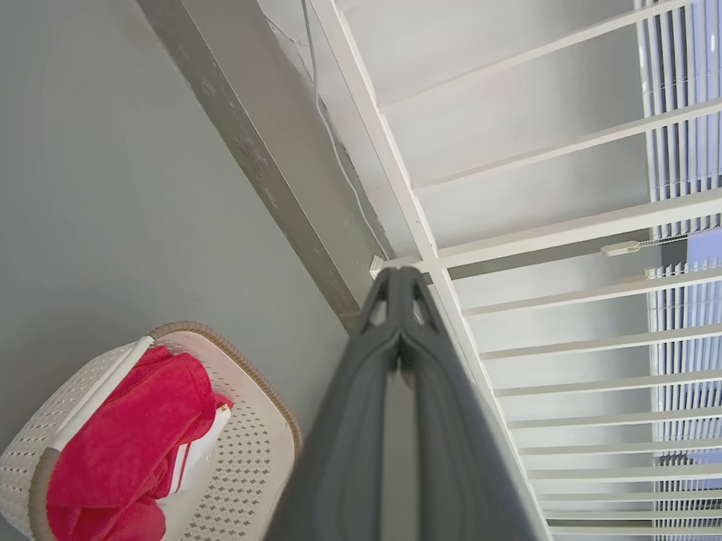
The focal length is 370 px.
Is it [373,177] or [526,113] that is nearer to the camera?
[526,113]

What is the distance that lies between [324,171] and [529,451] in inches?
48.61

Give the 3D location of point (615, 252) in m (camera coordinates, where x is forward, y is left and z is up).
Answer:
(0.848, -0.618, 0.044)

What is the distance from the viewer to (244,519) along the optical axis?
455 millimetres

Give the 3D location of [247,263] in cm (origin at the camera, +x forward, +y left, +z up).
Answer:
(68.0, 20.5, 1.4)

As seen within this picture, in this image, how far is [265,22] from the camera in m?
0.753

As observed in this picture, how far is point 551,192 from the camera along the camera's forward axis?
97.3 centimetres

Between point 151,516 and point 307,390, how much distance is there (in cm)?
37.2

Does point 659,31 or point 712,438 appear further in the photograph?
point 712,438

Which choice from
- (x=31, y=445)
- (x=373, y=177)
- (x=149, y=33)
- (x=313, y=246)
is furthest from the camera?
(x=373, y=177)

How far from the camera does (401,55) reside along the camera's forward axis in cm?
85.3

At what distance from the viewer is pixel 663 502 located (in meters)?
1.278

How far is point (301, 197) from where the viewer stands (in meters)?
0.745

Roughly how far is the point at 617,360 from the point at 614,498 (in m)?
0.677

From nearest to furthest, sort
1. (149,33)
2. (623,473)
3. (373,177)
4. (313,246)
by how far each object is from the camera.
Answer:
(149,33) < (313,246) < (373,177) < (623,473)

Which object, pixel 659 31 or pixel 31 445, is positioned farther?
pixel 659 31

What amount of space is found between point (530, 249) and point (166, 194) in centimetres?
72.6

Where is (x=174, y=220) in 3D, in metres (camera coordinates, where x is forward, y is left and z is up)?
(0.565, 0.279, 0.076)

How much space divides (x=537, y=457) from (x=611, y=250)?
89.7 cm

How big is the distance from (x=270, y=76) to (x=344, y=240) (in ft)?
1.229

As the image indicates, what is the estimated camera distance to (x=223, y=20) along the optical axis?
2.081ft

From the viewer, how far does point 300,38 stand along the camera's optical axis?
2.648ft

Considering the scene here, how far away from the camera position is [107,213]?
0.480 m
